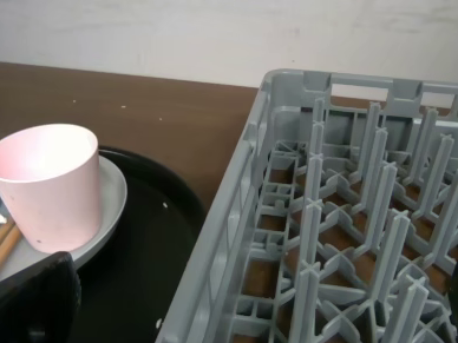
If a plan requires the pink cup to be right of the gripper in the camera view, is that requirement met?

no

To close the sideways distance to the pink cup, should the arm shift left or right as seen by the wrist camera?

left

